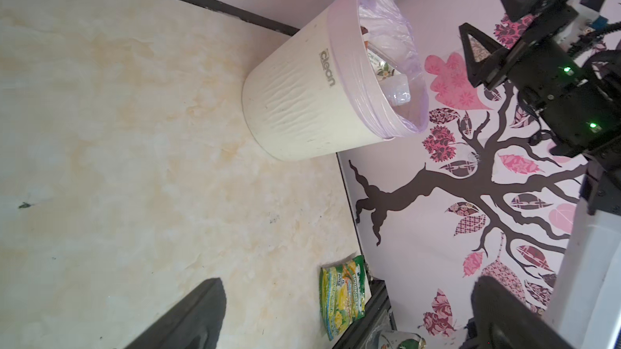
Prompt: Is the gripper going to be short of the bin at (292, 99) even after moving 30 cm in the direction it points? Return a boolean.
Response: True

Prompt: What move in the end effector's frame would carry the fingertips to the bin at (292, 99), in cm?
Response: 8.7 to the left, 4.8 down, 36.9 forward

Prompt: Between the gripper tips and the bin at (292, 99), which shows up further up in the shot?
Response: The bin at (292, 99)

